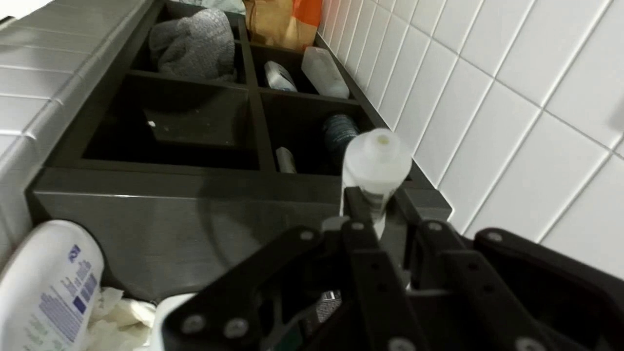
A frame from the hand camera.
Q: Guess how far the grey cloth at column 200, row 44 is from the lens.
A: around 73.2 centimetres
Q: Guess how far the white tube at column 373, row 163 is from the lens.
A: around 14.6 centimetres
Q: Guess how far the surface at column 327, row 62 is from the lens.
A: around 79.5 centimetres
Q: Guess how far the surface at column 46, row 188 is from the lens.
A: around 32.3 centimetres
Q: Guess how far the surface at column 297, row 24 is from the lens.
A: around 91.4 centimetres
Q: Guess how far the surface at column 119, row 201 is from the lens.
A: around 33.9 centimetres
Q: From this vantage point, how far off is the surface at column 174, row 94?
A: around 58.7 centimetres
